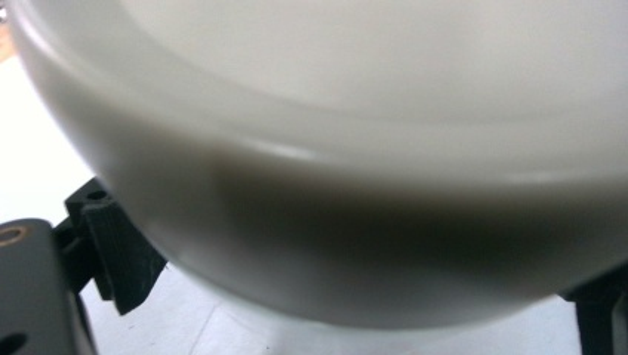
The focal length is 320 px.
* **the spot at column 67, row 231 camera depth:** 0.074 m
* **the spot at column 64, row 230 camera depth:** 0.074 m
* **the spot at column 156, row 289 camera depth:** 0.190 m
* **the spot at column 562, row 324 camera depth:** 0.187 m
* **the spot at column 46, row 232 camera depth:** 0.070 m
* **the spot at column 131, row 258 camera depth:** 0.076 m
